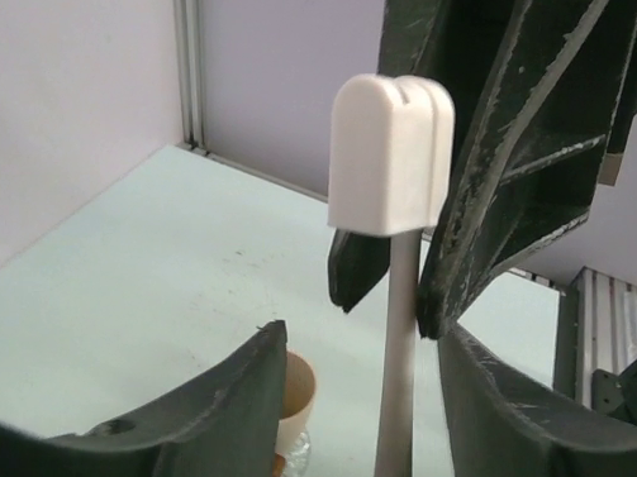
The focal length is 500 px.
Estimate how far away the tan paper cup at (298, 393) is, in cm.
48.3
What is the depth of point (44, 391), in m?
0.518
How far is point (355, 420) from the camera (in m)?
0.559
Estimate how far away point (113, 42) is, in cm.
64.9
